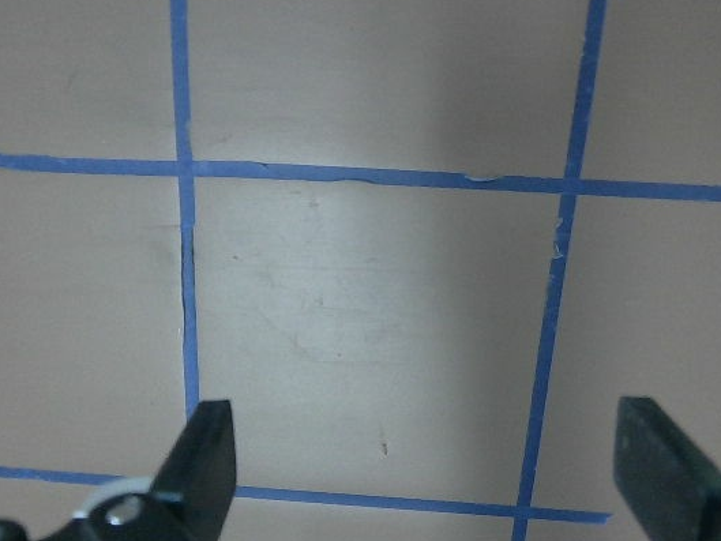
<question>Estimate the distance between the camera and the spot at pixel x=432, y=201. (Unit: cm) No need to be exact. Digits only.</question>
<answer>39</answer>
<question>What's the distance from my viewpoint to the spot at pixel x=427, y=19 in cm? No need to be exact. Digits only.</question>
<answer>36</answer>
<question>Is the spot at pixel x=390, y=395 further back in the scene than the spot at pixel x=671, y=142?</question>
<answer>Yes</answer>
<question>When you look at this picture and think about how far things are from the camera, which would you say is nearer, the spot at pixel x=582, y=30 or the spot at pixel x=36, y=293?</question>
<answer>spot at pixel x=582, y=30</answer>
